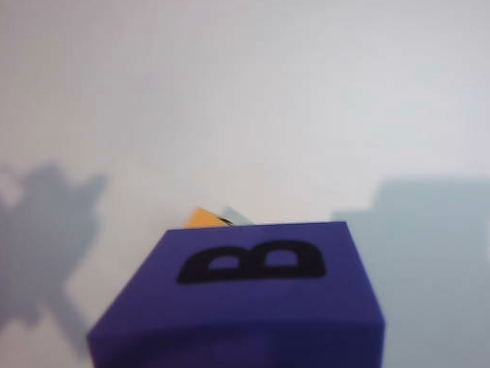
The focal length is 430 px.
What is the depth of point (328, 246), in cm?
10.5
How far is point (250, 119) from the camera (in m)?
0.35
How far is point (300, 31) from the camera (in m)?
0.35
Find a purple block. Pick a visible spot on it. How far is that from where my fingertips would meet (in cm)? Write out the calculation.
Where the fingertips would meet: at (259, 353), depth ≈ 9.6 cm
Purple block: at (259, 316), depth ≈ 8.1 cm
Forward = object depth - fingertip depth = 8.1 - 9.6 = -1.5 cm
Right of the fingertips ≈ 0.1 cm
Down from the fingertips ≈ -1.3 cm
Total distance = √(forward² + right² + down²) = √((-1.5)² + 0.1² + (-1.3)²) = 2.0 cm
